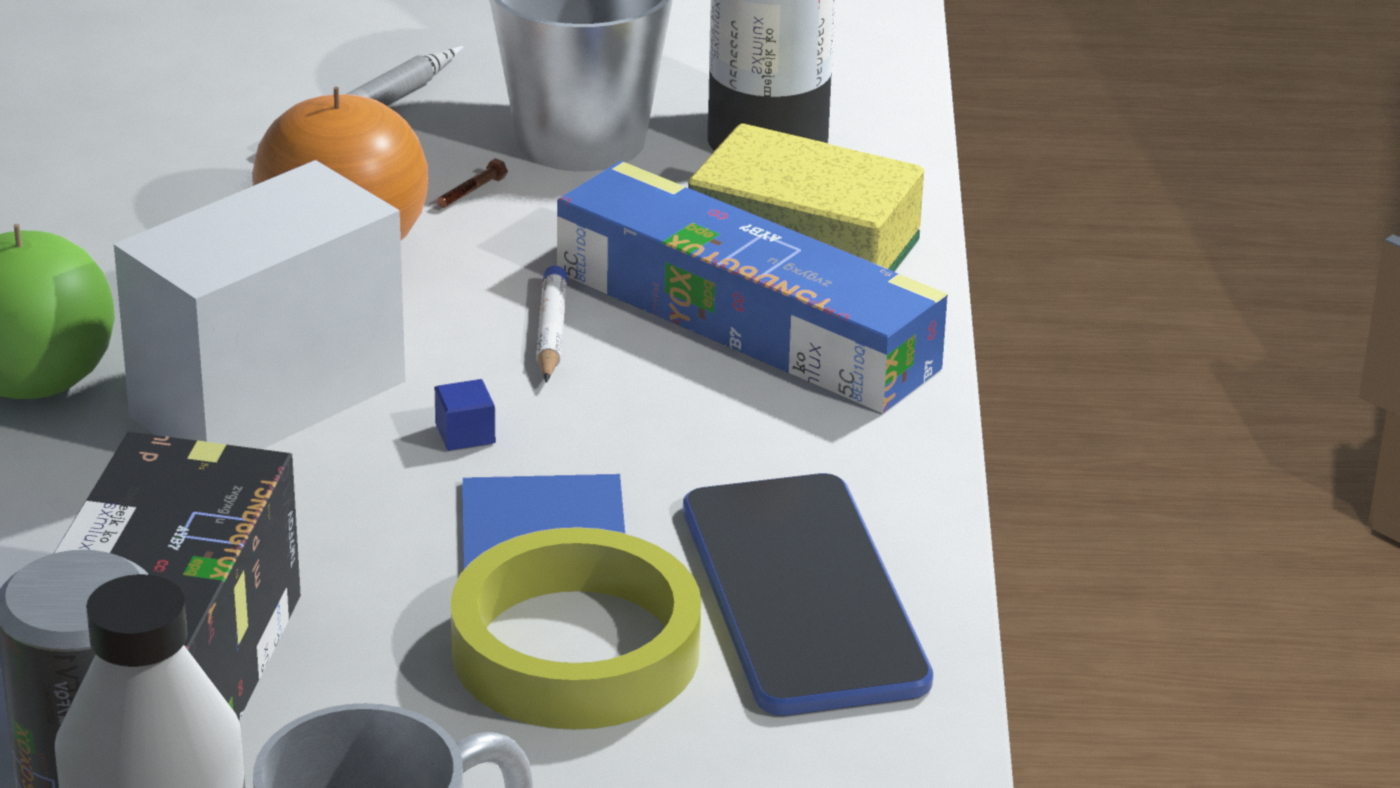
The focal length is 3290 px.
**From the camera, how far is the sponge near (x=819, y=191) (feet)? A rough figure will do. Spell it out.**
Five feet

**How far does the pen near (x=551, y=320) lie from the point of view of this shot (feet)? A rough figure will do. Spell it out.**
Five feet

**Which is closer to where the photo was taken from, the box near (x=753, y=285) or pixel (x=951, y=46)?**
The box near (x=753, y=285)

**What's the distance from my viewpoint to the cube near (x=465, y=414) (feet)? A rough figure will do. Spell it out.**
Five feet

**What depth would a depth sensor at the camera report for pixel (x=760, y=15) (feet)? A rough figure will do. Spell it out.**
Five feet

**From where the camera is, is pixel (x=626, y=24) the more distant one compared to pixel (x=672, y=606)? Yes or no?**
Yes

**Can you tell if pixel (x=814, y=762) is closer to the camera than pixel (x=947, y=8)? Yes or no?**
Yes

